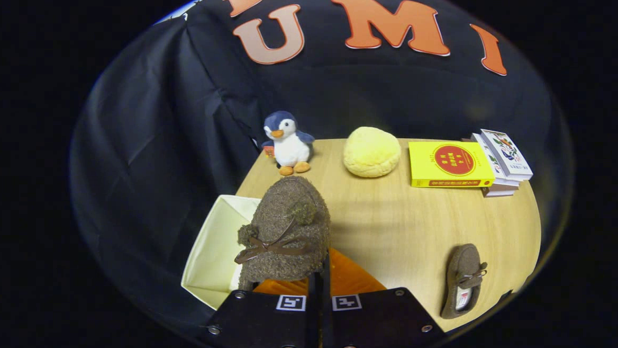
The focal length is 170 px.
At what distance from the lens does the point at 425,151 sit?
0.45 meters

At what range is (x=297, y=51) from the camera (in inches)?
18.48

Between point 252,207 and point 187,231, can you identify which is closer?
point 252,207

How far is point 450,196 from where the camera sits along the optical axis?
36.0cm

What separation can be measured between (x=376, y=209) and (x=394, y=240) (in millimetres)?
104

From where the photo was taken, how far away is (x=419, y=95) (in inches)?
18.00

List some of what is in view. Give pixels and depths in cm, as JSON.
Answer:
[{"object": "storage box", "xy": [215, 251], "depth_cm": 30.1}, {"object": "yellow book", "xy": [449, 164], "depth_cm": 37.6}, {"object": "round yellow bun-shaped cushion", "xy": [372, 151], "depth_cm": 42.0}, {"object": "plush penguin", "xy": [289, 142], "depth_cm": 52.8}, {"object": "brown shoe", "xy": [286, 232], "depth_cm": 11.6}, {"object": "table", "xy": [400, 230], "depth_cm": 35.5}]

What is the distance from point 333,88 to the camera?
57.2 centimetres

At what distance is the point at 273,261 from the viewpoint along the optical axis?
0.10 metres

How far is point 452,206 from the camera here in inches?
13.36

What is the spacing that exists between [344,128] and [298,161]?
29.6 centimetres

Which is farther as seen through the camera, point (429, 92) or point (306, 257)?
point (429, 92)

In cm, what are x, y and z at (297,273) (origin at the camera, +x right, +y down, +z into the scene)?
(-0.8, 7.0, 9.1)

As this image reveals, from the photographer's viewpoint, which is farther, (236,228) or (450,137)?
(450,137)

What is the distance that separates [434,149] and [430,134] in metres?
0.18

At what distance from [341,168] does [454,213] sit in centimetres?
38.0

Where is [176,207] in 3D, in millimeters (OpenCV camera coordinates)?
(-595, 166, 598)

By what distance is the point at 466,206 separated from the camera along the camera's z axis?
31.8cm
